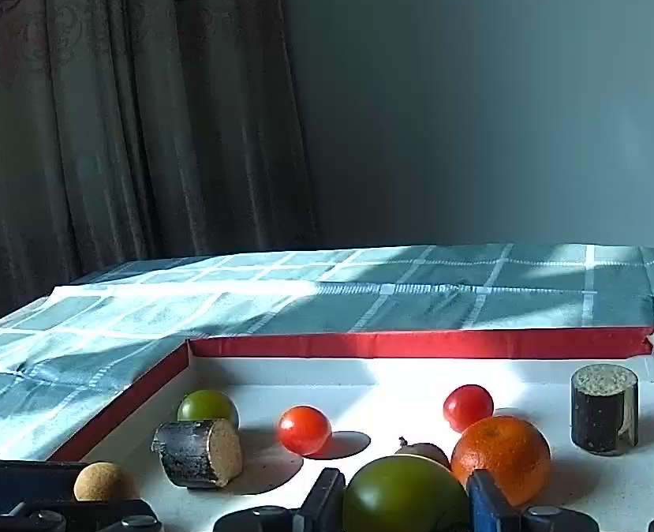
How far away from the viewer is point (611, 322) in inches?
15.75

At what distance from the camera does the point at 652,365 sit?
0.30 meters

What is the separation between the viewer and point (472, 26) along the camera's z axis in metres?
1.11

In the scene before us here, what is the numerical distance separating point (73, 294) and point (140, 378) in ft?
1.42

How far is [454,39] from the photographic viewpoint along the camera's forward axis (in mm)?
1139

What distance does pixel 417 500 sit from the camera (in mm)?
120

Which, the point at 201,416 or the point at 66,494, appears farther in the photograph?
the point at 201,416

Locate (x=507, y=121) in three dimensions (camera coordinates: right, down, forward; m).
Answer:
(0.349, -0.293, 1.113)

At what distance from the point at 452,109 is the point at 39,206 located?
0.84 meters

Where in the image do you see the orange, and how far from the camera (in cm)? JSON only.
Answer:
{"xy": [504, 457], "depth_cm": 22.7}

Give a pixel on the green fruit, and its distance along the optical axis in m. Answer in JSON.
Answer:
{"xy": [406, 515], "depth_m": 0.119}

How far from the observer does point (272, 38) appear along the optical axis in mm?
1391

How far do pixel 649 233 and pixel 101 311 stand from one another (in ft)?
3.04

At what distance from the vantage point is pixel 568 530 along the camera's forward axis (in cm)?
7.9

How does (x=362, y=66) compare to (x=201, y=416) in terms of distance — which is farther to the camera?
(x=362, y=66)

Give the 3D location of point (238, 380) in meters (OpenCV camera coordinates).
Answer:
(-0.061, 0.076, 0.395)

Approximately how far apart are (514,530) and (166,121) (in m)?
1.16

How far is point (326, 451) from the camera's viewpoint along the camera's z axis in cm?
29.9

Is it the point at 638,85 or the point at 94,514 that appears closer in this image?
the point at 94,514
